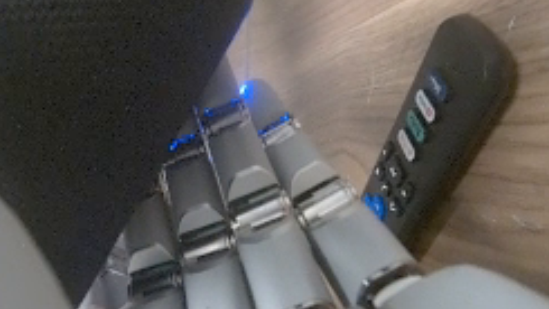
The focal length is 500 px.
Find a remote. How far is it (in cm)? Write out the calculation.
Location: (458, 95)
Edge pixels: (402, 112), (475, 152)
Apparent size = √((475 − 402)² + (152 − 112)²) = 83 px
Physical size ≈ 3.4 cm
Depth = focal length × physical size / apparent size = 500 × 3.4 / 83 = 20.5 cm
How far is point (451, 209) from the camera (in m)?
0.224
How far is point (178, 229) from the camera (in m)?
0.111
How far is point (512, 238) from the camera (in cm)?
18.8
